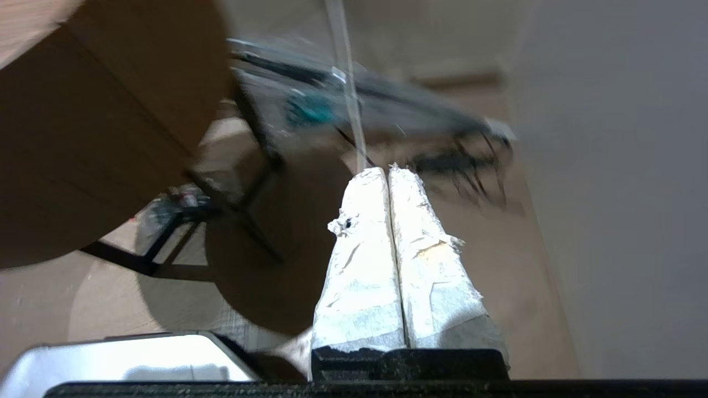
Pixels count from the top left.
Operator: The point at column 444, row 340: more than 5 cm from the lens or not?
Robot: Yes.
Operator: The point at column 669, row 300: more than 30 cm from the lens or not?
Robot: Yes.
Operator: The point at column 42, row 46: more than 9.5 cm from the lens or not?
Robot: Yes.
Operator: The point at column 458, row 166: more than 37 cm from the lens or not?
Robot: Yes.
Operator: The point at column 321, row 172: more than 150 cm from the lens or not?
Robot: No.
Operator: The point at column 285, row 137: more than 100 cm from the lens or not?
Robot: No.
